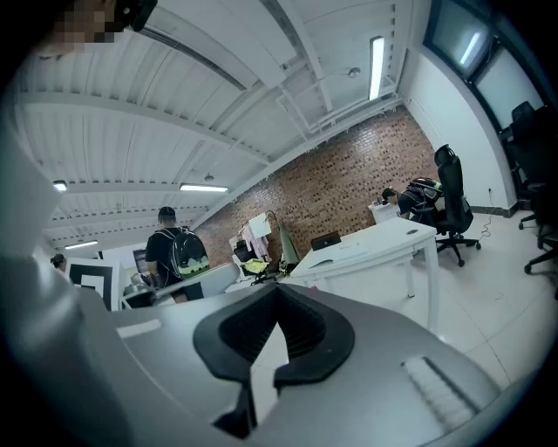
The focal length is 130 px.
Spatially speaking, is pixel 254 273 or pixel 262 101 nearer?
pixel 262 101

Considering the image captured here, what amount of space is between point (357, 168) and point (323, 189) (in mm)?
804

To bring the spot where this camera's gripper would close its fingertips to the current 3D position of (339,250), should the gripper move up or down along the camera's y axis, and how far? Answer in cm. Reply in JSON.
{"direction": "down", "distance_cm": 14.8}

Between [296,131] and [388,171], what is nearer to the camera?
[388,171]

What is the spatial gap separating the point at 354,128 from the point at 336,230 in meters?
2.154

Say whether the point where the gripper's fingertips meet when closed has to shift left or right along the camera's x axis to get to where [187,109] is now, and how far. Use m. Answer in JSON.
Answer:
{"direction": "left", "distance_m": 1.195}

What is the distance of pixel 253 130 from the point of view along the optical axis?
6.917ft

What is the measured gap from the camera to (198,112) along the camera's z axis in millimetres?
1326

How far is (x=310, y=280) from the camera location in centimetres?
69.8

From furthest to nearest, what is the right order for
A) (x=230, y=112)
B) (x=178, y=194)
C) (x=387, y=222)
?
(x=178, y=194)
(x=230, y=112)
(x=387, y=222)

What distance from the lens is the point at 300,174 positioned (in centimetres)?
283.9

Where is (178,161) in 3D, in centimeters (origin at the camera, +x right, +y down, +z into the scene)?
(-188.8, -107.2, 197.9)

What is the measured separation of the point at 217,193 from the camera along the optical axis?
3971mm

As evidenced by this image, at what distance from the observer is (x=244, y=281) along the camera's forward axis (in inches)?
133.11

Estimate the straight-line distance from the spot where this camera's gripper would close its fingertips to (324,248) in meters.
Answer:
0.974

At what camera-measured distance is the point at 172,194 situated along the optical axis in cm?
283.6

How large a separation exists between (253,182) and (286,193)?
40.37 inches

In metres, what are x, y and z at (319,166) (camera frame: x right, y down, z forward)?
(0.840, -1.112, 2.624)

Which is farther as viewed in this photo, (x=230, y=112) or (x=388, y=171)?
(x=388, y=171)

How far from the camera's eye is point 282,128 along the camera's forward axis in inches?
91.84

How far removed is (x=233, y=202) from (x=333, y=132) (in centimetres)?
323.0

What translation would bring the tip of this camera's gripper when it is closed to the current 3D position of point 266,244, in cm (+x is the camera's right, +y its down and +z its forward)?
(-32.5, 58.6, 306.8)

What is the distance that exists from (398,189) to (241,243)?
3.456 meters

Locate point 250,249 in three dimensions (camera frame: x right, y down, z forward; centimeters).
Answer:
(-67.8, 70.6, 297.0)

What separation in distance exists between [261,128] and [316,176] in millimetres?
1445

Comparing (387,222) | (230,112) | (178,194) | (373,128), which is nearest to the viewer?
(387,222)

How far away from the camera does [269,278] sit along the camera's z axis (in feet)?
9.343
